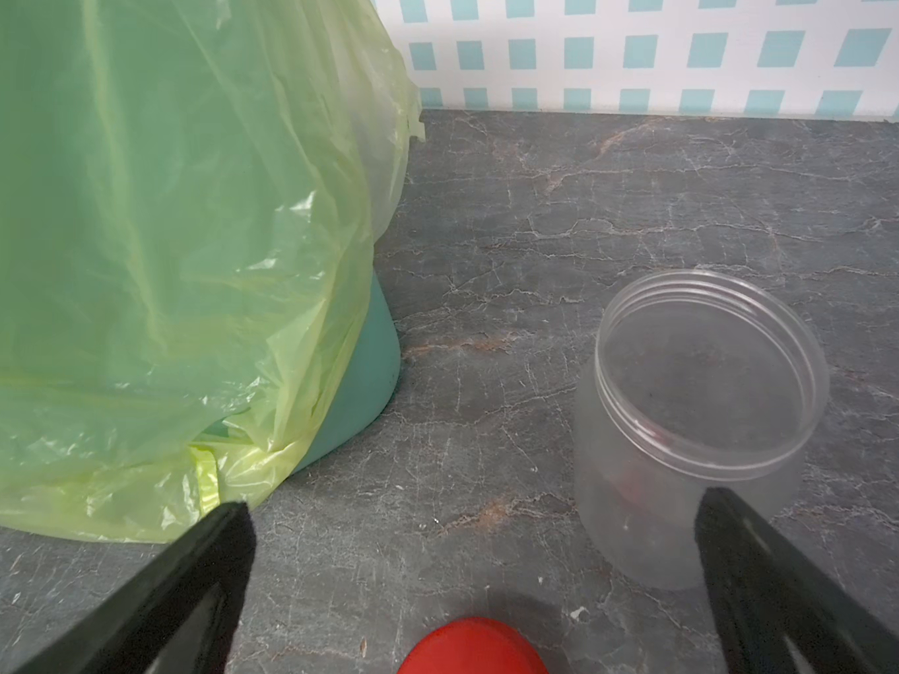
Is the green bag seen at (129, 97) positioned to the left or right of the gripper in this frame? Compared with the jaws, the green bag seen at (129, 97) is off to the left.
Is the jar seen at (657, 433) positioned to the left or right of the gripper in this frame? Compared with the jaws, the jar seen at (657, 433) is off to the right.
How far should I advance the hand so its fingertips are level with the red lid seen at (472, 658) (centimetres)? The axial distance from the jaws to the red lid seen at (472, 658) is 3.2 centimetres.
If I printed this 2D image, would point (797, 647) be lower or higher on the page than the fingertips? In the 2D image, point (797, 647) appears lower than the fingertips.
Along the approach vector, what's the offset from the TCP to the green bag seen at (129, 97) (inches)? Moving straight along its axis, the tool tip reaches the level of the green bag seen at (129, 97) after 2.1 inches.
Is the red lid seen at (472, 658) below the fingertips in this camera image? Yes.
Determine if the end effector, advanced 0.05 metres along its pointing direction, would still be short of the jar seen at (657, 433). No
